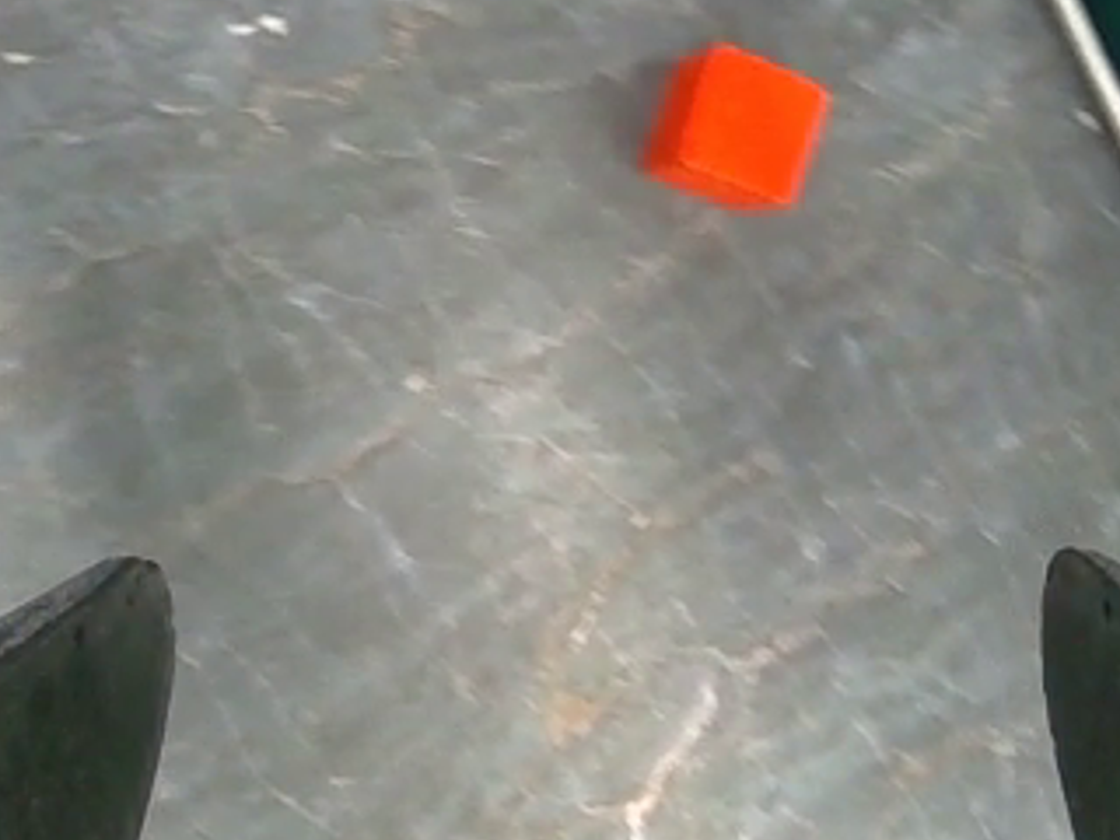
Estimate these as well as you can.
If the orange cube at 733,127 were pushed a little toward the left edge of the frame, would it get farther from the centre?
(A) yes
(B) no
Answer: B
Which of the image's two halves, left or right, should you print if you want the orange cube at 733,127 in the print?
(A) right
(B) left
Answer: A
